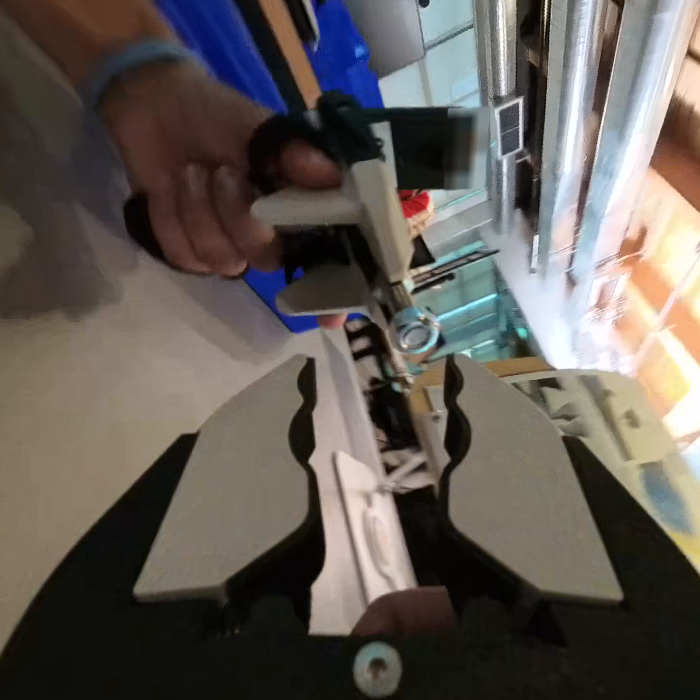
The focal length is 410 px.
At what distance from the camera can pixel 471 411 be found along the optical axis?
96 mm

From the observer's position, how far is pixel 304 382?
0.114m

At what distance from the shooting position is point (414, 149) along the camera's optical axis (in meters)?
0.263

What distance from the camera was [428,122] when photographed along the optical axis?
253mm

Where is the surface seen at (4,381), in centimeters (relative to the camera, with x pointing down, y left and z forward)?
(1.4, 12.9, 16.5)

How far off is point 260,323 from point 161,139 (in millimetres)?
224

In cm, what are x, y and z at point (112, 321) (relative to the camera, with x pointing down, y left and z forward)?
(-1.3, 12.8, 23.6)

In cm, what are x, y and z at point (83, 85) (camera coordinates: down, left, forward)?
(-13.8, 14.0, 24.5)

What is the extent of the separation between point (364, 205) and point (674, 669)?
159 mm

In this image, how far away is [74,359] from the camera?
200 millimetres

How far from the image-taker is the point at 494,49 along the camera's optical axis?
443.1 centimetres

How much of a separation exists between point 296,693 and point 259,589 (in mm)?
21

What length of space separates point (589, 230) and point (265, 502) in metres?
4.853

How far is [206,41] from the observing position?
0.449 m

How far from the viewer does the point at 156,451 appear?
0.221 m

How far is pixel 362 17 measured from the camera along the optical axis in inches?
138.23
